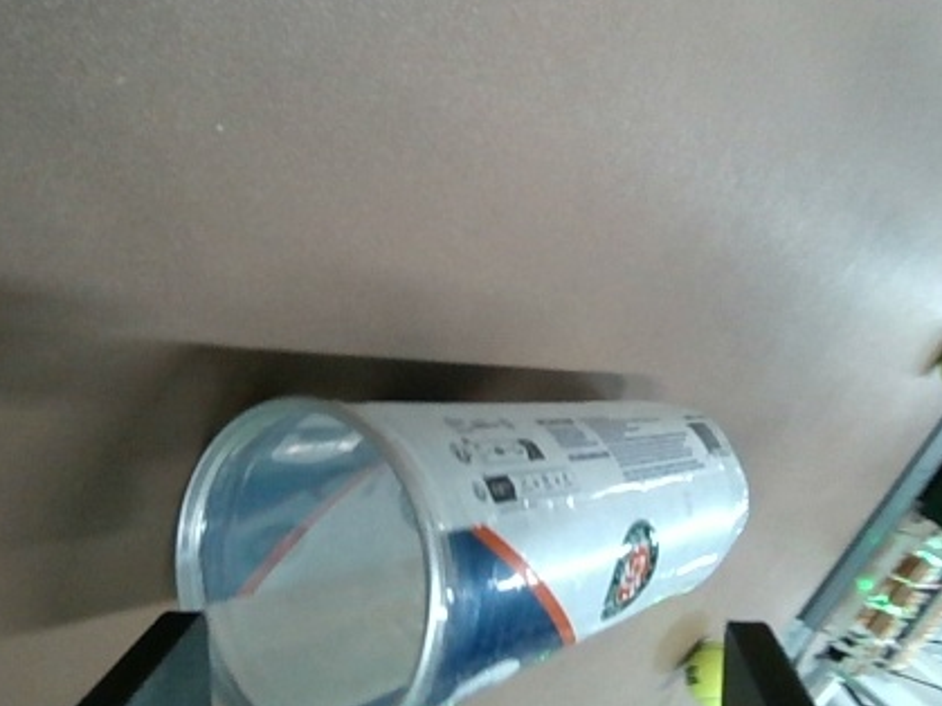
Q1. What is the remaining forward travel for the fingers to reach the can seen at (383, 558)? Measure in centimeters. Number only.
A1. 4.4

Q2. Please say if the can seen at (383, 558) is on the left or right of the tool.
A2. left

